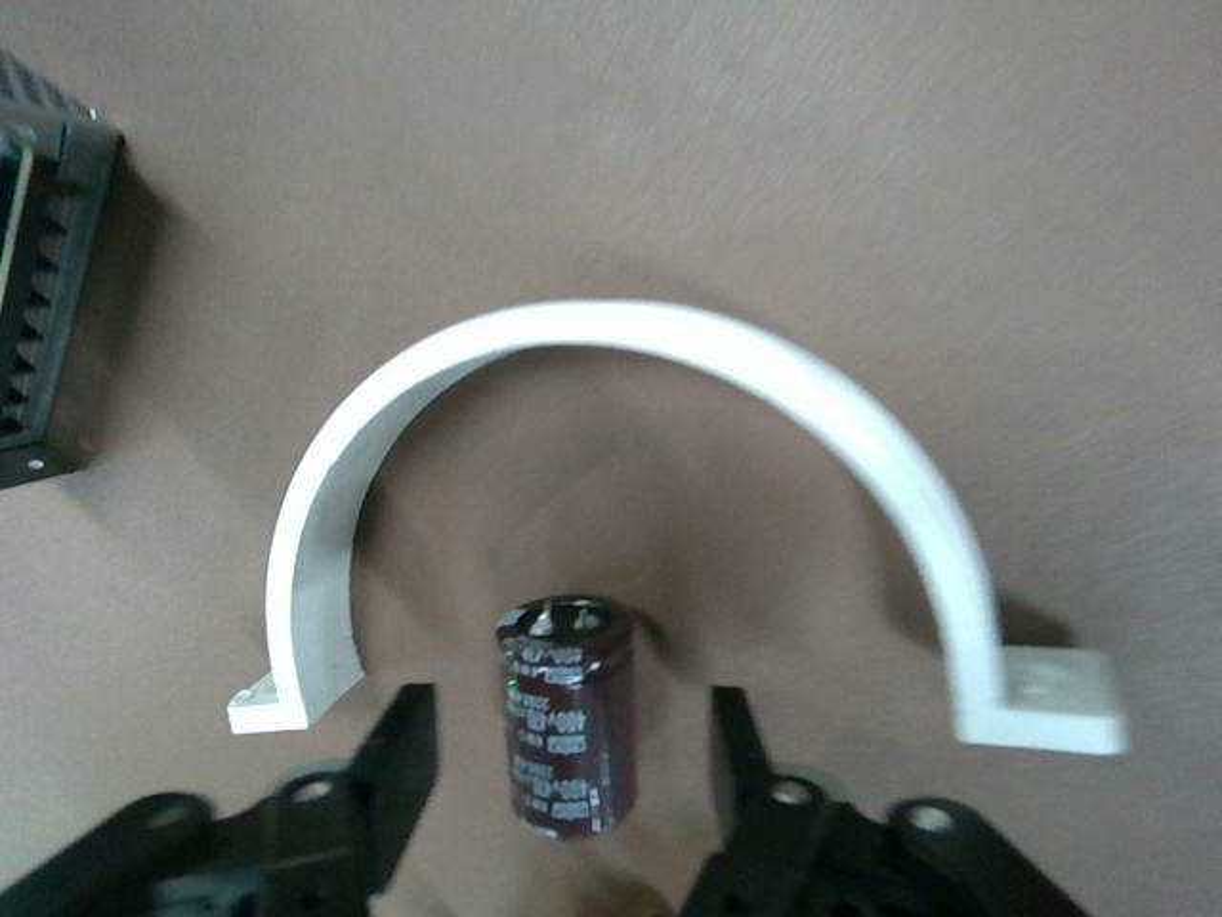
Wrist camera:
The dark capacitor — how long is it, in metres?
0.050 m
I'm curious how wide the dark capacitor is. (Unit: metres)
0.027 m
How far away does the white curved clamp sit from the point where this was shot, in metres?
0.136 m
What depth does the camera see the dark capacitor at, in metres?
0.150 m
